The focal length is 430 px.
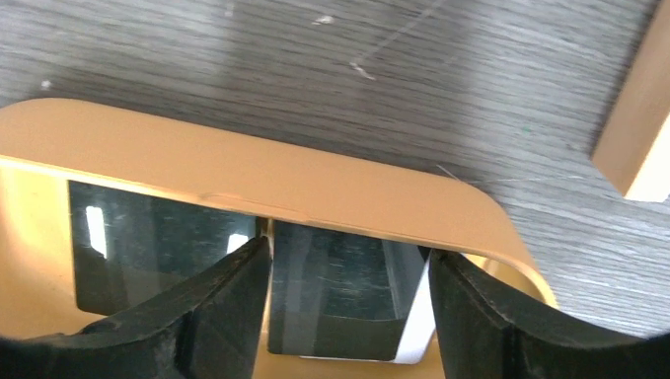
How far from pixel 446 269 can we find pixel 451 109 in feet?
0.164

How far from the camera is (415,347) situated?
176mm

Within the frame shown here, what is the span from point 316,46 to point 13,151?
79 millimetres

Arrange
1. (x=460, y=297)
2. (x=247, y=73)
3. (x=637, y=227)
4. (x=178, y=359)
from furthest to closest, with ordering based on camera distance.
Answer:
(x=637, y=227)
(x=247, y=73)
(x=460, y=297)
(x=178, y=359)

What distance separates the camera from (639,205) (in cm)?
14.9

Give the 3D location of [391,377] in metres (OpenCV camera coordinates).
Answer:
(0.024, 0.079, 0.176)

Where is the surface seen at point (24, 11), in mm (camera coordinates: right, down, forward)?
(-85, -49, 121)

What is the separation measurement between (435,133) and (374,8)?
0.141 feet

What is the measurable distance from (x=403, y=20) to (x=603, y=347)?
0.325 ft

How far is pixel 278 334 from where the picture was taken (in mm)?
174

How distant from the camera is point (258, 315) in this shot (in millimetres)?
134

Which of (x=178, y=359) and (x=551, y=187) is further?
(x=551, y=187)

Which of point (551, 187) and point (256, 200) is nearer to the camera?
point (256, 200)

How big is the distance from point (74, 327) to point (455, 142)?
0.160 meters

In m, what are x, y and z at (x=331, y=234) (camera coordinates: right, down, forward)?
(-0.001, 0.016, 0.148)

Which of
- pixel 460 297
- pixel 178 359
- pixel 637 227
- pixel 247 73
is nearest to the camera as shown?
pixel 178 359

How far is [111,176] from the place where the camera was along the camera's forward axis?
9.9 centimetres

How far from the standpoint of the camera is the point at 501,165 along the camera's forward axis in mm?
142

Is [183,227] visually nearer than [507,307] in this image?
No

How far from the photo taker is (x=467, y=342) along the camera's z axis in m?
0.096

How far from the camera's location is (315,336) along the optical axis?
0.174m

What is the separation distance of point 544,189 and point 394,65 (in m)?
0.070

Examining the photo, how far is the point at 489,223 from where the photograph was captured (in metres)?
0.120
